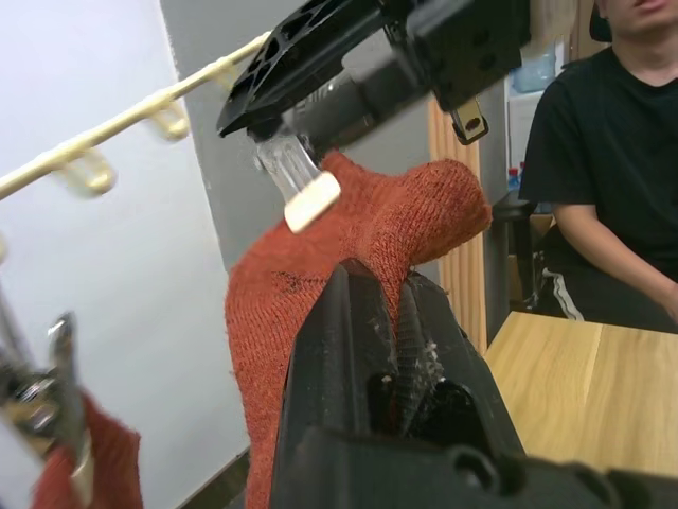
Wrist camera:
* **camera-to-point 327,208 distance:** 12.1 cm
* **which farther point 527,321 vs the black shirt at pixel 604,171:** The black shirt at pixel 604,171
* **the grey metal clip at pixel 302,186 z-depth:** 12.9 cm
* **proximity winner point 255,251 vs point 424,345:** Point 424,345
